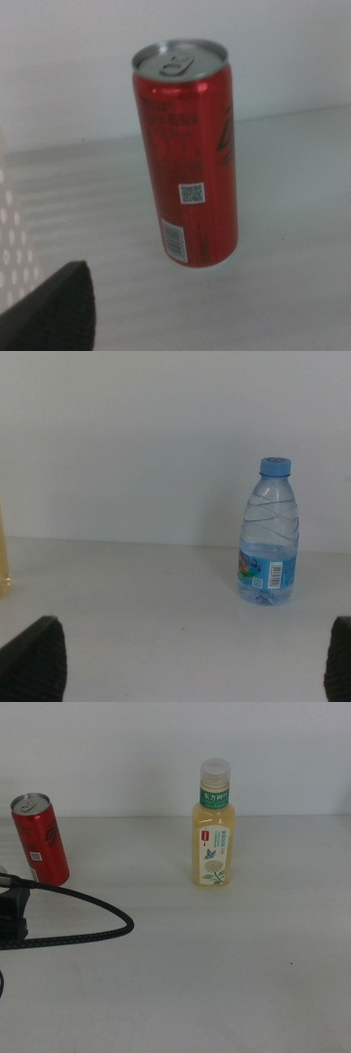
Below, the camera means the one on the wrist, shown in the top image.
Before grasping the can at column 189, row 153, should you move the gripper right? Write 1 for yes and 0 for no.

0

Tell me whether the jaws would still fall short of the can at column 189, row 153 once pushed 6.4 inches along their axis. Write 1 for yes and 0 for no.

0

